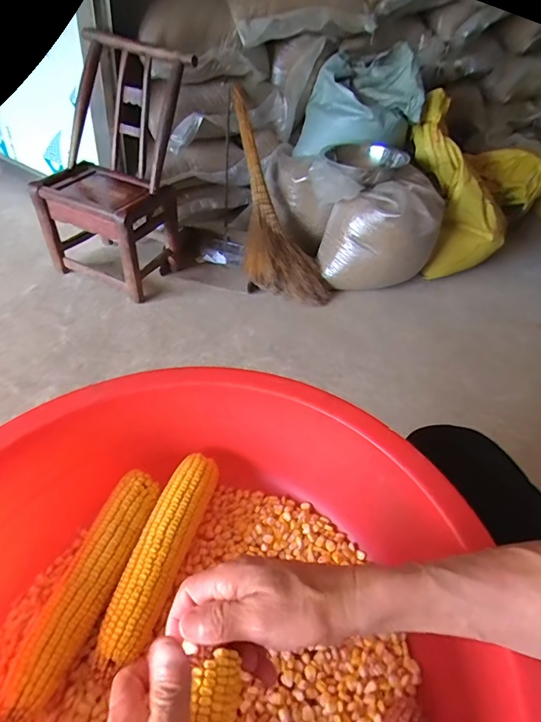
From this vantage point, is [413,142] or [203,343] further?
[413,142]

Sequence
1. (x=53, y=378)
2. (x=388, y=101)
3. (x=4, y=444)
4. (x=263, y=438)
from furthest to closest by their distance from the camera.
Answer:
(x=388, y=101) > (x=53, y=378) > (x=263, y=438) > (x=4, y=444)

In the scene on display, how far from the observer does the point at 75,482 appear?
18.74 inches

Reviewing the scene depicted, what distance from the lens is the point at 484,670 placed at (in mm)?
331

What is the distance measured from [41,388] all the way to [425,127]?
1.489m

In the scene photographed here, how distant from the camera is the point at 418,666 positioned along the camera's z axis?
1.287 feet

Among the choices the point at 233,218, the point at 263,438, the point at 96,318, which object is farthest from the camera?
the point at 233,218

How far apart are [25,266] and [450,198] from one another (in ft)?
5.041

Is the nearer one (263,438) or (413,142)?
(263,438)

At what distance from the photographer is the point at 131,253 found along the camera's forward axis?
121.5 cm

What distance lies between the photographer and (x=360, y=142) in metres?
1.412

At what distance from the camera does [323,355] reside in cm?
126.8

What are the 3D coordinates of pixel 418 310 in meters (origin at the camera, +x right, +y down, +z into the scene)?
(0.529, -0.180, 1.513)

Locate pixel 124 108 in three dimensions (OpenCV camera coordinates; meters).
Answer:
(-0.424, -0.732, 1.226)

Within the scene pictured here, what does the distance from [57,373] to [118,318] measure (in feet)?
0.793

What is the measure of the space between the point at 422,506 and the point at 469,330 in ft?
3.889

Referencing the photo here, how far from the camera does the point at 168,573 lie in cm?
41.5

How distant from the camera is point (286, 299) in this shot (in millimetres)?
1363

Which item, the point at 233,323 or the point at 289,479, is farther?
the point at 233,323

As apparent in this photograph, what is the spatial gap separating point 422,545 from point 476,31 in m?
1.517

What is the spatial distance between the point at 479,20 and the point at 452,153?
0.358m

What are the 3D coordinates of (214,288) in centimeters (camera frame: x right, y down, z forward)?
(-18.8, -24.5, 142.0)

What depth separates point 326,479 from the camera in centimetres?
49.3
